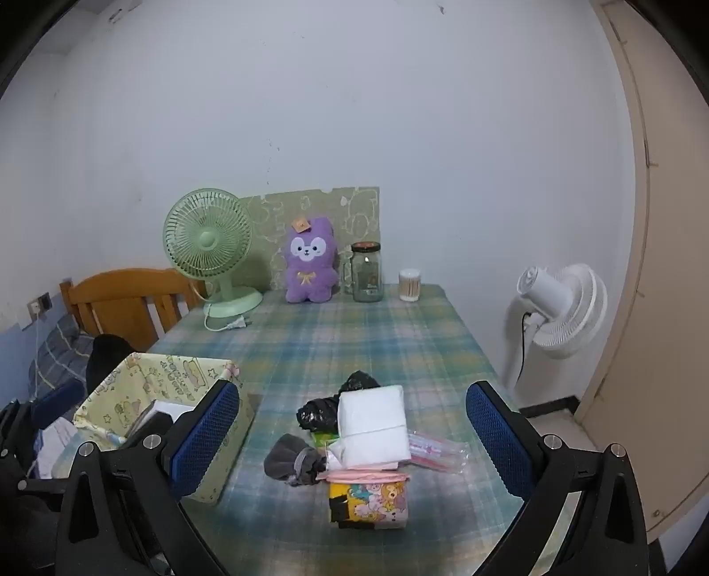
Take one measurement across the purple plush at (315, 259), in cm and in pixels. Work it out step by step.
True size ≈ 12.4 cm
Opposite edges: (286, 260), (334, 259)
Apparent size = √((334 - 286)² + (260 - 259)²) = 48 px
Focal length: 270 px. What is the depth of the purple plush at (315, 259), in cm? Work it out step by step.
Distance from the camera = focal length · true size / apparent size = 270 · 12.4 / 48 = 69.8 cm
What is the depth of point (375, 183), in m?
0.669
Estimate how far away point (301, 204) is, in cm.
69.5
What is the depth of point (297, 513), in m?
0.213
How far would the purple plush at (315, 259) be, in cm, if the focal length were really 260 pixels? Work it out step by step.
Distance from the camera = focal length · true size / apparent size = 260 · 12.4 / 48 = 67.2 cm
